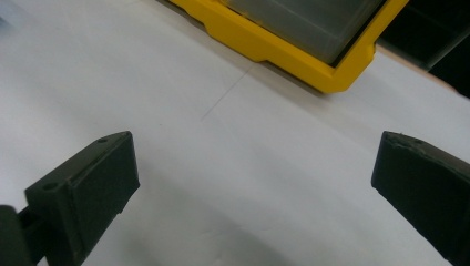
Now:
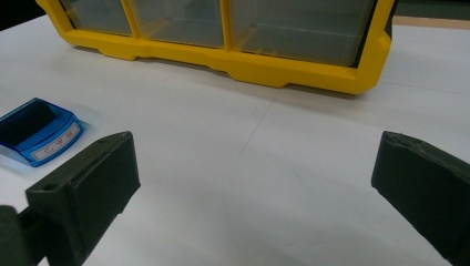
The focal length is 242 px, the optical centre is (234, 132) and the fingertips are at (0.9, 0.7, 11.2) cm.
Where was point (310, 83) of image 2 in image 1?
[288, 68]
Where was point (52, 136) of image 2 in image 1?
out of view
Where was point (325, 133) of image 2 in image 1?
[290, 122]
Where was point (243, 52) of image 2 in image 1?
[228, 8]
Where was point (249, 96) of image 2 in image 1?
[222, 60]
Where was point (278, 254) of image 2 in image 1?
[226, 233]
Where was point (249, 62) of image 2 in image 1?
[234, 22]
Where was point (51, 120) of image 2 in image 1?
out of view
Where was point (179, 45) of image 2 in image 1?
out of view
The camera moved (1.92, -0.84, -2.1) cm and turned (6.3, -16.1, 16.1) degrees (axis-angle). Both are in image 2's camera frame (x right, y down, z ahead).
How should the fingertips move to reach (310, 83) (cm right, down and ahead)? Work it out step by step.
Match in image 1: (288, 68)
Lens distortion: small
Corrected for the turn = (288, 68) rotated by (-6.3, 16.1, -16.1) degrees = (344, 68)
Parallax in x = 344 − 310 = 34 px
Pixels from centre = 344 − 234 = 110 px
Depth = (focal length × move right − pixels from centre × move ahead) ÷ parallax = (242 × 1.92 − 110 × (-2.1)) ÷ 34 = (464.64 − (-231)) ÷ 34 = 695.64 ÷ 34 = 20.5 cm
Right of the camera = (x − centre x) × depth ÷ focal length = (310 − 234) × 20.5 ÷ 242 = 6.4 cm
Down from the camera = (y − centre y) × depth ÷ focal length = (83 − 132) × 20.5 ÷ 242 = -4.2 cm
Offset = (right, down, depth) − fingertips = (6.4, -4.2, 20.5) − (0.9, 0.7, 11.2) = (5.5, -4.9, 9.3) cm
Is that point where the fingertips would close? no
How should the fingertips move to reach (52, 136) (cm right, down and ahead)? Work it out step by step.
Match in image 1: out of view, so can't triangulate
Depth by eye ≈ 17.9 cm
Right of the camera ≈ -13.7 cm
Down from the camera ≈ 0.3 cm
Offset = (right, down, depth) − fingertips = (-13.7, 0.3, 17.9) − (0.9, 0.7, 11.2) = (-14.6, -0.4, 6.7) cm
Is that point where the fingertips would close? no
